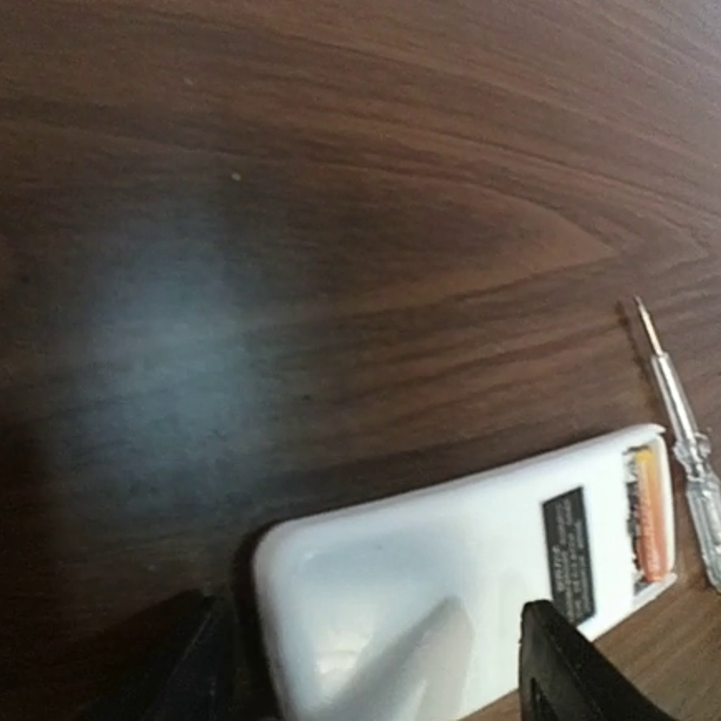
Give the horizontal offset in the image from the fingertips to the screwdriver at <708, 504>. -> right: 12.8 cm
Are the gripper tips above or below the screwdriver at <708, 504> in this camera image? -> below
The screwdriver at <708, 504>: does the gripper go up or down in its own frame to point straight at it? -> down
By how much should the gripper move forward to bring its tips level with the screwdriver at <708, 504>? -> about 7.7 cm
